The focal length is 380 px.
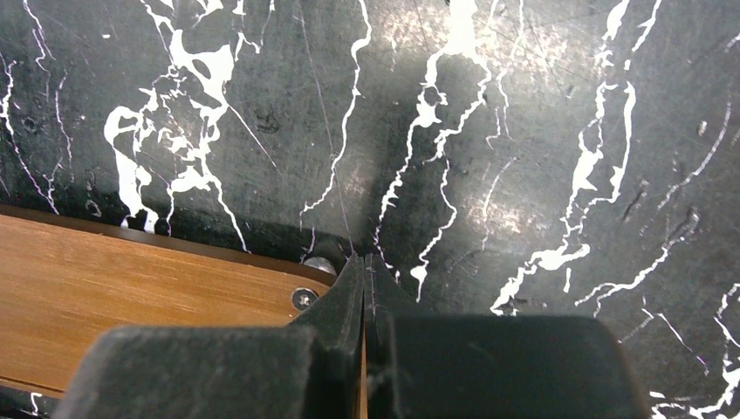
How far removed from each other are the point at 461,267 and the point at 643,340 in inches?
3.44

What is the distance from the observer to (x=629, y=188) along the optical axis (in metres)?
0.146

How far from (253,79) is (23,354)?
0.588 ft

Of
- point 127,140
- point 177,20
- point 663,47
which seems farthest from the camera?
point 127,140

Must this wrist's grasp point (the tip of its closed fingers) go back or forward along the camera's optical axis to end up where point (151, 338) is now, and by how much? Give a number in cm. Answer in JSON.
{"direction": "back", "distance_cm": 11.6}

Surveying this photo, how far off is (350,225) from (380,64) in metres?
0.068

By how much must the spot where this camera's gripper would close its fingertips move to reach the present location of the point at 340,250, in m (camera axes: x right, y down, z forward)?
(-0.012, -0.002, 0.024)

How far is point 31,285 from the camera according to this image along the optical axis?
0.171 meters

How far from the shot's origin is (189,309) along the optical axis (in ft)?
0.532

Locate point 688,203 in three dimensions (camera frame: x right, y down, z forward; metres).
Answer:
(0.123, -0.004, 0.145)

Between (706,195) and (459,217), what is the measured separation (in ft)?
0.305

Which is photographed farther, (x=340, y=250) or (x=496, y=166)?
(x=340, y=250)

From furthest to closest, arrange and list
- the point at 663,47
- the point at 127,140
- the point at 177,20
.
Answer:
the point at 127,140 → the point at 177,20 → the point at 663,47

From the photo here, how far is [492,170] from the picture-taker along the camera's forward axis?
0.152m

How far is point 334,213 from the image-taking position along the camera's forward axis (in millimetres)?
168

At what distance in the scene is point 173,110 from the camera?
0.534 ft

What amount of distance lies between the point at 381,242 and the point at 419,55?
0.257 feet

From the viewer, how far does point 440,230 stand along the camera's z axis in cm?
16.3

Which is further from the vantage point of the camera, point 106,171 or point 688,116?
point 106,171

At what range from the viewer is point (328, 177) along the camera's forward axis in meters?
0.163

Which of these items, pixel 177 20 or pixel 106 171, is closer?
pixel 177 20

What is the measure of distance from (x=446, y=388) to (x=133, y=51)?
0.603ft

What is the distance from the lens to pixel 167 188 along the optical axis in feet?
0.576

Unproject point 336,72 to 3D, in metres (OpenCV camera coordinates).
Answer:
(-0.013, -0.055, 0.148)

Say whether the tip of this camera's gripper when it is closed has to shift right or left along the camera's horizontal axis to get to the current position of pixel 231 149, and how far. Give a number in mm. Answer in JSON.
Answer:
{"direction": "left", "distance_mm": 59}

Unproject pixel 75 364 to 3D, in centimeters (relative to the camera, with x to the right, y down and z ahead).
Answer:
(-14.5, 7.4, 18.4)

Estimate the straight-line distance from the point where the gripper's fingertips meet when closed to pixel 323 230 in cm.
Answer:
3.2
